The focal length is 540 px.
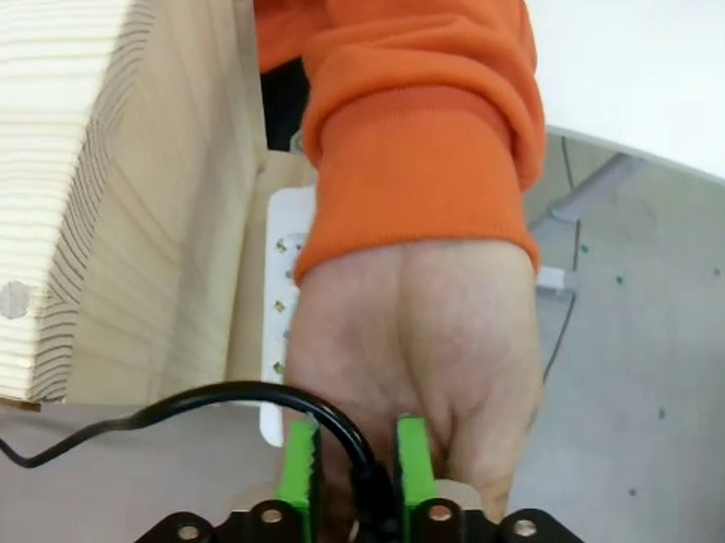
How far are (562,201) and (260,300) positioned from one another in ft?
2.413

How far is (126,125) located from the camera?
0.126m

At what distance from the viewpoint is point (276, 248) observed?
365 mm

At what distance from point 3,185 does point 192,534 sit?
3.24 inches

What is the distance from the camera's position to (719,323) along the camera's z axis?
1.494 metres

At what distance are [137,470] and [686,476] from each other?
5.160 feet

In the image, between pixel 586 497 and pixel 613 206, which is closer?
pixel 586 497

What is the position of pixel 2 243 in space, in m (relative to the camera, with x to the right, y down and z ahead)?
(-0.074, -0.007, 0.095)

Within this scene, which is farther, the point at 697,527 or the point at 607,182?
the point at 697,527

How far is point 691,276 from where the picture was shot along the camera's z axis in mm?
1516

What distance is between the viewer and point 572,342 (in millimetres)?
1411

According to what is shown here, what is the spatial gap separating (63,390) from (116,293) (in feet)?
0.123

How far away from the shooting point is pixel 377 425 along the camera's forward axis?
167 mm

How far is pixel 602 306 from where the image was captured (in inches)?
57.00

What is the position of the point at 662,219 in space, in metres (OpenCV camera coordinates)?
(0.952, -0.175, 1.549)

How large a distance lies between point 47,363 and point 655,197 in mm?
1796

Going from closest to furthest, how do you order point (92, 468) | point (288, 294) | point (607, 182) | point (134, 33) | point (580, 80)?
point (134, 33)
point (288, 294)
point (92, 468)
point (580, 80)
point (607, 182)

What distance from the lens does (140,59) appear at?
0.415 ft

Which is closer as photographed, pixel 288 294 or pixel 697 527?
pixel 288 294

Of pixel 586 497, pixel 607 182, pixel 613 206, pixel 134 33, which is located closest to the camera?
pixel 134 33

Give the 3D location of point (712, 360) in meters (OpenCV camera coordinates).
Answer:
(1.106, 0.265, 1.458)

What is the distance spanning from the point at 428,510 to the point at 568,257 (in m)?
1.485

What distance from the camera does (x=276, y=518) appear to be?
100 mm
